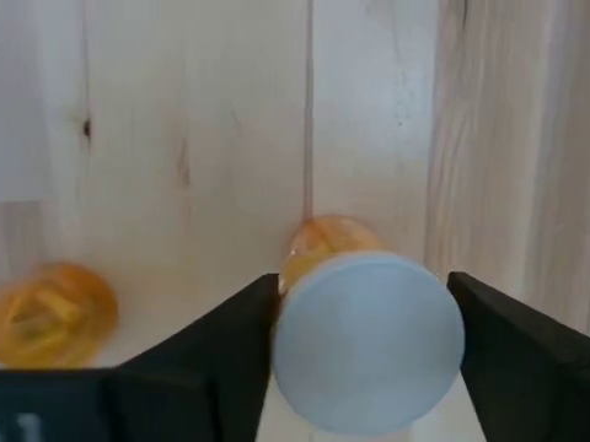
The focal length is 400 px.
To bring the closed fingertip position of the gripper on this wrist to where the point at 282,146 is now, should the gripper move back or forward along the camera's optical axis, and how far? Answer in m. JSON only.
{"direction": "forward", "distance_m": 0.036}

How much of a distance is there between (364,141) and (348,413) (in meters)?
0.09

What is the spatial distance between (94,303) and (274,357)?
88 millimetres

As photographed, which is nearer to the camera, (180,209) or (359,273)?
(359,273)

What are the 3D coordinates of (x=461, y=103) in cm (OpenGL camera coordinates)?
(6.1, 4.3, -14.2)

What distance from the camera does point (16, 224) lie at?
14.6 cm

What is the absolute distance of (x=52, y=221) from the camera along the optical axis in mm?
147

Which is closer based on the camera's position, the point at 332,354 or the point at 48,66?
the point at 332,354

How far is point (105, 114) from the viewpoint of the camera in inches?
5.49

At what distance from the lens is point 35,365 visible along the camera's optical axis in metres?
0.11

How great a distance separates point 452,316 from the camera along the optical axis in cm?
8.6

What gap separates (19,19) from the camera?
0.13 meters

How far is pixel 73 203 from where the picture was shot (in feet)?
0.48

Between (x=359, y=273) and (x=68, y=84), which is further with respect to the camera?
(x=68, y=84)

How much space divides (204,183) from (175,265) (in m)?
0.03

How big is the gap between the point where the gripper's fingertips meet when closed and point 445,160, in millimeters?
69

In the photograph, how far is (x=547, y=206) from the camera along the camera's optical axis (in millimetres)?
151

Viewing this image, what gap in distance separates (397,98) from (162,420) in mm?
126

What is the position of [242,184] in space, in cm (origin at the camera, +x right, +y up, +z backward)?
(-1.9, 1.3, -14.6)

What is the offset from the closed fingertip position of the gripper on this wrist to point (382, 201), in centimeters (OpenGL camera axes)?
(1.5, 2.7, -4.1)

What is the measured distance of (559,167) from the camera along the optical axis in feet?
0.49

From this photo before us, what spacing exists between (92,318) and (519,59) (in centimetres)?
17.8

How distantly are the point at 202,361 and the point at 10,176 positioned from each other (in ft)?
0.40

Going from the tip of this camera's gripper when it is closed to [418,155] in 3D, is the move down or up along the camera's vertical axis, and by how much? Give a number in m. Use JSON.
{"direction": "up", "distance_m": 0.044}

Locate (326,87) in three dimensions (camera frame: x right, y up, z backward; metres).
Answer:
(0.011, 0.047, -0.140)
